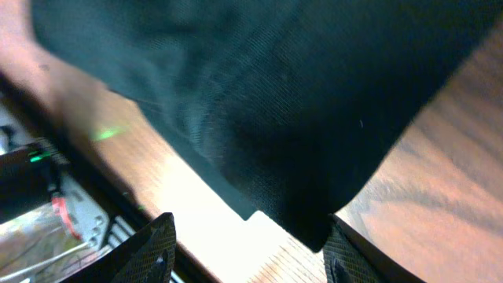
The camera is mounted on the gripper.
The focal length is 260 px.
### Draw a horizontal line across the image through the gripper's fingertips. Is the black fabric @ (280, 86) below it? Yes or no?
no

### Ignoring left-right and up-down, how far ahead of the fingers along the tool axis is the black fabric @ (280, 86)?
5 centimeters

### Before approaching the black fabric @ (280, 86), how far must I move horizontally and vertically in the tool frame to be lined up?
1 centimeter to the right and 4 centimeters up

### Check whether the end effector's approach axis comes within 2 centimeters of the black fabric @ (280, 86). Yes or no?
no

